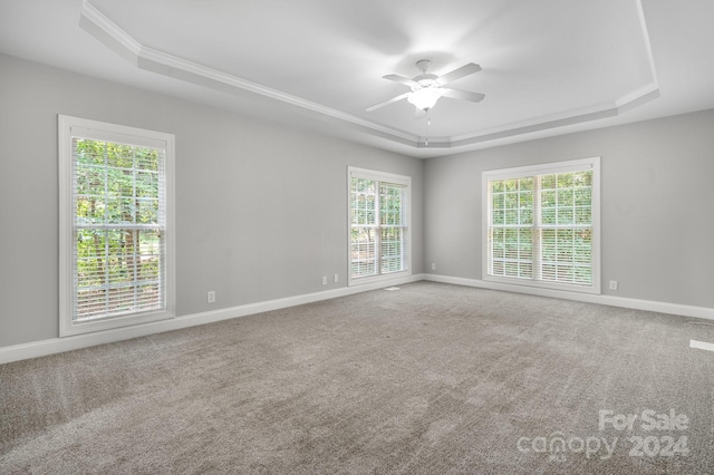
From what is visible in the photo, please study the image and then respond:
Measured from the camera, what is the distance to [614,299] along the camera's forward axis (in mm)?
4934

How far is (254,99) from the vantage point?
3.95 meters

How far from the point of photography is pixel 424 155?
273 inches

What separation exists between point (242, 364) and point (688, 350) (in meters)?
4.01

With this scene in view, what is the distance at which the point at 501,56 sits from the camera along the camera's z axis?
3.23 metres

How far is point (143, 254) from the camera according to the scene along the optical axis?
362 cm

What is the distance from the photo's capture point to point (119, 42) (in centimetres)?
289

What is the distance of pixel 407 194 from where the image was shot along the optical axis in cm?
698

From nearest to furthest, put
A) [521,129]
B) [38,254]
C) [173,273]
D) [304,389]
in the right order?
[304,389], [38,254], [173,273], [521,129]

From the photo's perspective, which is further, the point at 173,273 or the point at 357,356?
the point at 173,273

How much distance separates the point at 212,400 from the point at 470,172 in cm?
574

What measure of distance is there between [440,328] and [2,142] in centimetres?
441

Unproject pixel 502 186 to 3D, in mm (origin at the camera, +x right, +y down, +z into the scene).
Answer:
(2596, -905, 6152)

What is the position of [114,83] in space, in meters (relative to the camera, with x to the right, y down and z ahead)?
(-2.42, -1.54, 3.43)

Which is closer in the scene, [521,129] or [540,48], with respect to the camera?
[540,48]

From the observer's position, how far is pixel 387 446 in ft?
5.91

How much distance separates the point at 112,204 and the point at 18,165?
2.36 feet

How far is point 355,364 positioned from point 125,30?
332 centimetres

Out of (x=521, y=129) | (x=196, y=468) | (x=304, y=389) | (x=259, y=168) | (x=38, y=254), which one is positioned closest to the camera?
(x=196, y=468)

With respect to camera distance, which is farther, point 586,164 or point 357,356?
point 586,164

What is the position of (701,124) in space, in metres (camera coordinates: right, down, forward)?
(4.25, -1.40, 4.26)

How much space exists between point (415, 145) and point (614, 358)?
4401 millimetres

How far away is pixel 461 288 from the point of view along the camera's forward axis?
20.8 feet
